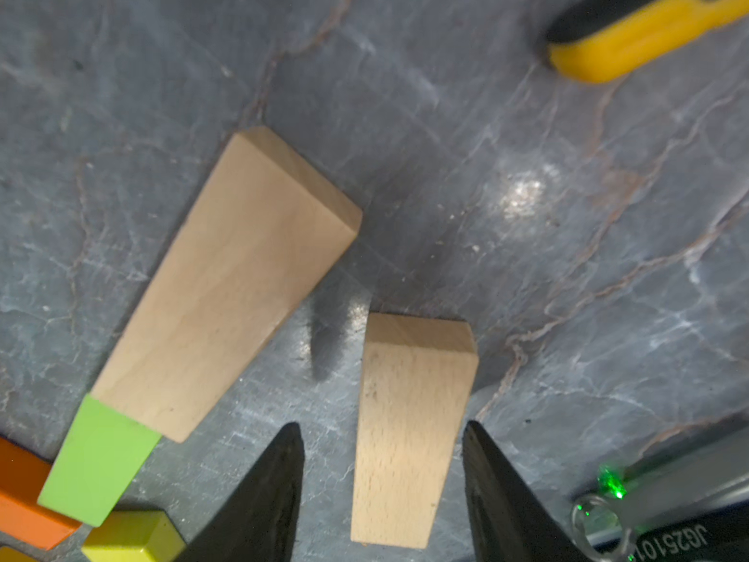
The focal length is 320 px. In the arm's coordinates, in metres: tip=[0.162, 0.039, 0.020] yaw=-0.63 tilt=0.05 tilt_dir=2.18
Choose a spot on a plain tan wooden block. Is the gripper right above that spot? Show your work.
Plain tan wooden block: pixel (409, 423)
Where the gripper would land: (386, 438)
Error right in the image: about 0.006 m
Error up in the image: about 0.007 m
Image right, in the arm's axes = (cos(yaw), sin(yaw)) = (cos(-0.63), sin(-0.63)) = (0.808, -0.589)
Image up, in the arm's axes = (-sin(yaw), cos(yaw)) = (0.589, 0.808)
Move = error right * image right + error up * image up = 0.006 * (0.808, -0.589) + 0.007 * (0.589, 0.808) = (0.009, 0.002) m
Goal = tip + move = (0.162, 0.039) + (0.009, 0.002) = (0.171, 0.041) m
Length of the move = sqrt(0.009^2 + 0.002^2) = 0.009 m
Lined up (within 0.02 m)? 0.009 < 0.02, so yes
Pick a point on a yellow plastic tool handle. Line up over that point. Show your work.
Yellow plastic tool handle: pixel (631, 50)
Where the gripper would land: (386, 438)
Error right in the image: about 0.038 m
Error up in the image: about 0.093 m
Image right, in the arm's axes = (cos(yaw), sin(yaw)) = (cos(-0.63), sin(-0.63)) = (0.808, -0.589)
Image up, in the arm's axes = (-sin(yaw), cos(yaw)) = (0.589, 0.808)
Move = error right * image right + error up * image up = 0.038 * (0.808, -0.589) + 0.093 * (0.589, 0.808) = (0.085, 0.053) m
Goal = tip + move = (0.162, 0.039) + (0.085, 0.053) = (0.247, 0.092) m
Length of the move = sqrt(0.085^2 + 0.053^2) = 0.100 m
Already lined up (within 0.02 m)? 0.100 >= 0.02, so no
